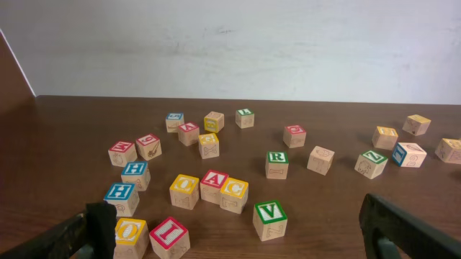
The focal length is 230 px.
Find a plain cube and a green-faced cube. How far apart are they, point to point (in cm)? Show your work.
Plain cube: pixel (320, 157), depth ≈ 36.0 cm
Green-faced cube: pixel (372, 161), depth ≈ 35.5 cm
Difference in the image plane ≈ 7.7 cm
Depth difference = 36.0 − 35.5 = 0.5 cm
Total distance = √(difference in the image plane² + depth difference²) = √(7.7² + 0.5²) = 7.7 cm
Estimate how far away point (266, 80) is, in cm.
59.8
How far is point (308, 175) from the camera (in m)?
0.370
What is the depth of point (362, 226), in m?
0.091
